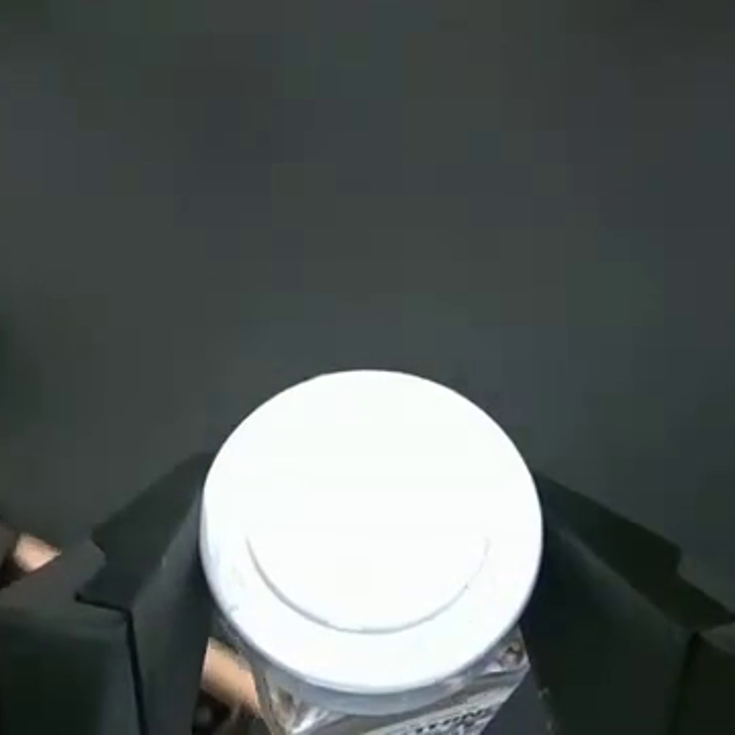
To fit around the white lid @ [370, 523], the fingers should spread 4cm.
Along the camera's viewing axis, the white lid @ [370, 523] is 8cm out.
